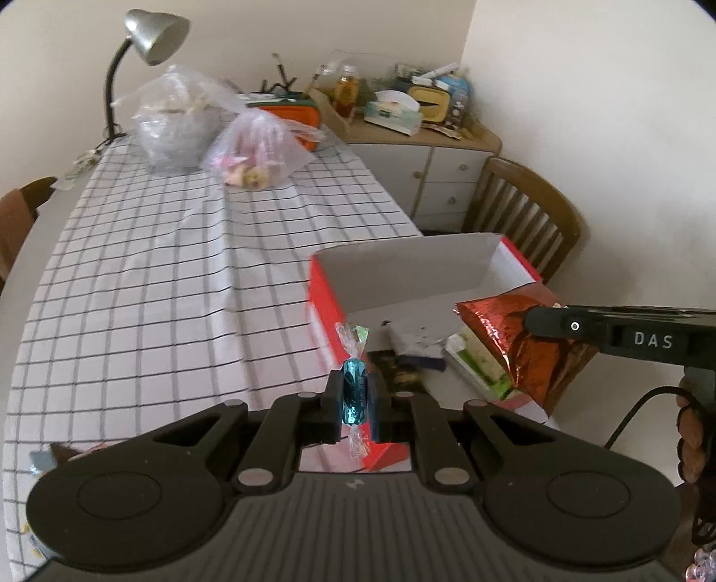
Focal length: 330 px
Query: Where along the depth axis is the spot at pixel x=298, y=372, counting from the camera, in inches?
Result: 14 inches.
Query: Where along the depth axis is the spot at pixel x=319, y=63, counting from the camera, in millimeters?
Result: 898 millimeters.
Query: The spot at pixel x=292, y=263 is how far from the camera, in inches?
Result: 19 inches.
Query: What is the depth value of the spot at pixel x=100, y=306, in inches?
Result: 14 inches.
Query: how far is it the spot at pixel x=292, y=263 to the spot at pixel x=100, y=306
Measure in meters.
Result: 0.29 meters.
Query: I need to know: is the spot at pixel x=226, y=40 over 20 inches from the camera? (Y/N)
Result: Y.
